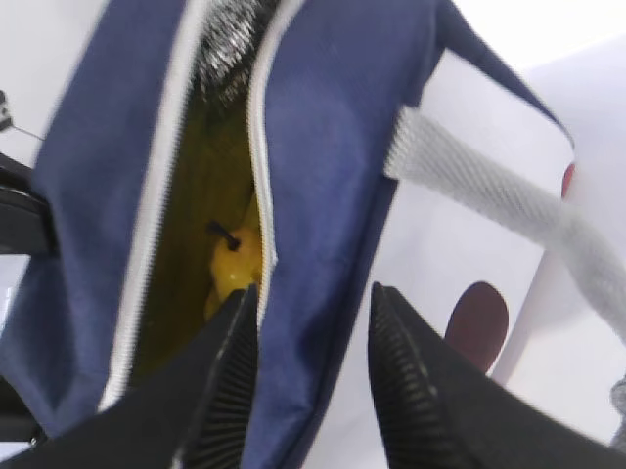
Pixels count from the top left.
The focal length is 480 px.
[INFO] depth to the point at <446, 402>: 71mm.
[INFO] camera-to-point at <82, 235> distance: 177mm.
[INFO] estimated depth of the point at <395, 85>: 127mm.
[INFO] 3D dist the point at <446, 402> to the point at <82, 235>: 150mm.
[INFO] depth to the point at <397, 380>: 90mm.
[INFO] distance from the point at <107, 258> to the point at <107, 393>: 52mm.
